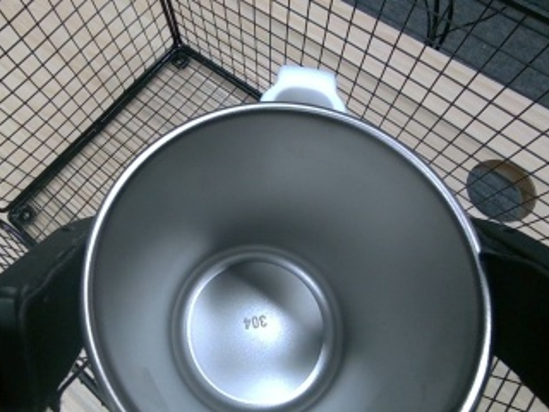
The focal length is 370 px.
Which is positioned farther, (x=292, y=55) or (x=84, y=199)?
(x=292, y=55)

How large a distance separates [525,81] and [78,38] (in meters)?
0.921

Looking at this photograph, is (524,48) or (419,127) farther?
(524,48)

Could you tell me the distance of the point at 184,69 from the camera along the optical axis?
318 mm

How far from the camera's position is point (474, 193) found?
28.9cm

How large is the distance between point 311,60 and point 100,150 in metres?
0.192

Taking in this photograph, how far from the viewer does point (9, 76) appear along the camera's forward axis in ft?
1.026

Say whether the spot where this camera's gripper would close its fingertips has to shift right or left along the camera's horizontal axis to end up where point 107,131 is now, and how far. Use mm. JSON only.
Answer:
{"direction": "left", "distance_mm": 138}

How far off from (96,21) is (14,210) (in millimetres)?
190

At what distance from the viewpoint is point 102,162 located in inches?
11.41

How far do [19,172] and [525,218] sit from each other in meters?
0.386

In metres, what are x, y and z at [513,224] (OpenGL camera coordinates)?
(0.171, -0.013, -0.280)

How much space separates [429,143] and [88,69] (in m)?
0.294

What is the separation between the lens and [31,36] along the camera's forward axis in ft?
1.080

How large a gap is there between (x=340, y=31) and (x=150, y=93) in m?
0.175

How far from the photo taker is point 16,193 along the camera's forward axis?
10.92 inches

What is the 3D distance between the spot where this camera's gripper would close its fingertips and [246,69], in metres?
0.241

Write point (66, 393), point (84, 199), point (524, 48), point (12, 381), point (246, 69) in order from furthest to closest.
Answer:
point (524, 48)
point (246, 69)
point (84, 199)
point (66, 393)
point (12, 381)

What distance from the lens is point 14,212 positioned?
0.271 m

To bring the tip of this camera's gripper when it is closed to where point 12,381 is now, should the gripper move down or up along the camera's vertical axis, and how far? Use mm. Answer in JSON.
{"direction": "down", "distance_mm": 20}

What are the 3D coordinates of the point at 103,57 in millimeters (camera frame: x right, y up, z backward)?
(-153, 133, -321)

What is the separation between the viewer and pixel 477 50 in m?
0.885

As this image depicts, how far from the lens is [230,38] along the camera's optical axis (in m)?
0.330

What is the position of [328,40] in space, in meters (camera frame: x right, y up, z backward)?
(0.047, 0.145, -0.329)

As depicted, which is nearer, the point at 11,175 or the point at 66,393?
the point at 66,393

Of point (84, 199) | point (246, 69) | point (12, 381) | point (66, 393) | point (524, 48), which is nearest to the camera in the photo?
point (12, 381)

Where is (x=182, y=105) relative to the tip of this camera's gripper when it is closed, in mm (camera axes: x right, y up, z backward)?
(-76, 90, -193)
